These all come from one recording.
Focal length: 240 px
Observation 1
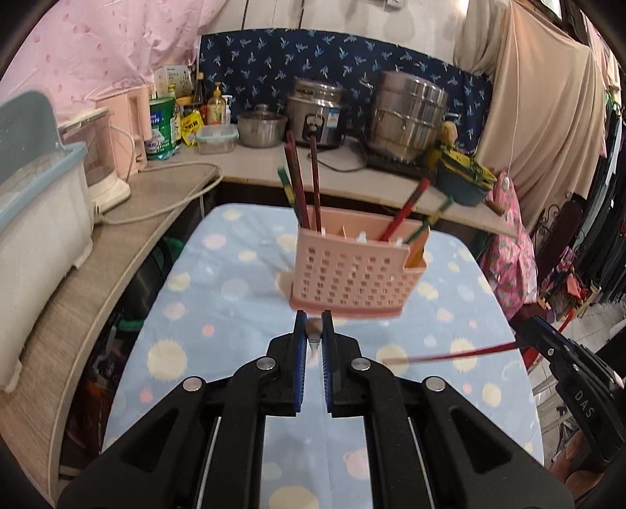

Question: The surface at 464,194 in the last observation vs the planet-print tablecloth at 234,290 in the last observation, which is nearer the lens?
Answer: Looks like the planet-print tablecloth at 234,290 in the last observation.

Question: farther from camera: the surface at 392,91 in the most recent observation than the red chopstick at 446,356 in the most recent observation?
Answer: yes

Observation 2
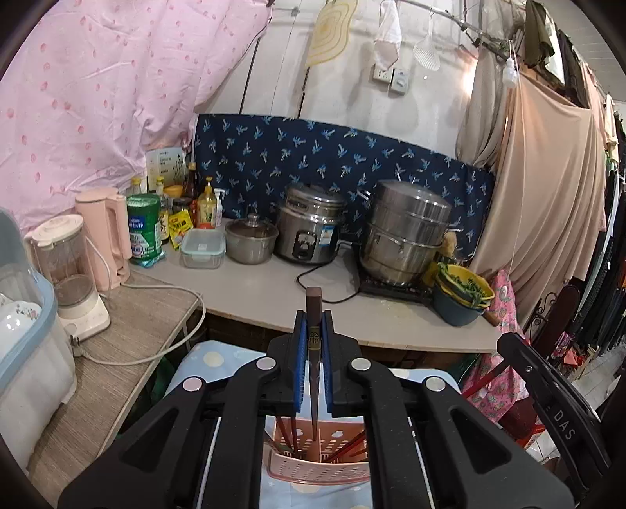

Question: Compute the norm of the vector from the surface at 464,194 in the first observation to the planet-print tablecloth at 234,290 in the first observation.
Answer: Straight line: 77.9 centimeters.

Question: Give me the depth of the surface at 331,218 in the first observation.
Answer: Approximately 32.5 centimeters.

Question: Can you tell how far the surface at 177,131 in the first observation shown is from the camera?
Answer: The camera is 72.7 centimeters from the surface at 177,131 in the first observation shown.

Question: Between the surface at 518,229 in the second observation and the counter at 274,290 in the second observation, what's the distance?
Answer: ~111.3 centimeters

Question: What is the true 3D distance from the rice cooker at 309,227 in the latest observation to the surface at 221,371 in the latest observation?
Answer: ~52.3 centimeters

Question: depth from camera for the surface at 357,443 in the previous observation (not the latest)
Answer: That's 21.9 centimeters.

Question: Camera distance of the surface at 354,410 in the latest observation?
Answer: Depth: 6.6 centimeters.

